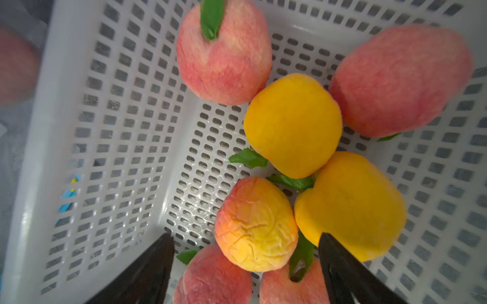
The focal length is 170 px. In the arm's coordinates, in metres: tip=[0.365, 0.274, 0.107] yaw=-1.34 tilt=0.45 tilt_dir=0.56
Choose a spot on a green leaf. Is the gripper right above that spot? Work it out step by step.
Green leaf: pixel (247, 157)
Going straight down, the gripper lands at: (251, 222)
Offset right in the image: about -0.009 m
Offset up in the image: about 0.040 m
Image right, in the arm's axes = (cos(yaw), sin(yaw)) = (cos(-1.34), sin(-1.34)) = (0.229, -0.973)
Image up, in the arm's axes = (-sin(yaw), cos(yaw)) = (0.973, 0.229)
Move = offset right * image right + offset up * image up = -0.009 * (0.229, -0.973) + 0.040 * (0.973, 0.229) = (0.037, 0.018) m
Goal = tip + move = (0.365, 0.274) + (0.037, 0.018) = (0.402, 0.292) m
Distance to move = sqrt(0.037^2 + 0.018^2) = 0.041 m
Lined up (within 0.02 m)? 0.041 >= 0.02, so no
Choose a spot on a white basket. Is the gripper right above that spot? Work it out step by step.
White basket: pixel (122, 128)
Going straight down, the gripper lands at: (251, 222)
Offset right in the image: about -0.100 m
Offset up in the image: about 0.063 m
Image right, in the arm's axes = (cos(yaw), sin(yaw)) = (cos(-1.34), sin(-1.34)) = (0.229, -0.973)
Image up, in the arm's axes = (-sin(yaw), cos(yaw)) = (0.973, 0.229)
Move = offset right * image right + offset up * image up = -0.100 * (0.229, -0.973) + 0.063 * (0.973, 0.229) = (0.038, 0.112) m
Goal = tip + move = (0.365, 0.274) + (0.038, 0.112) = (0.403, 0.386) m
Distance to move = sqrt(0.038^2 + 0.112^2) = 0.118 m
Lined up (within 0.02 m)? 0.118 >= 0.02, so no
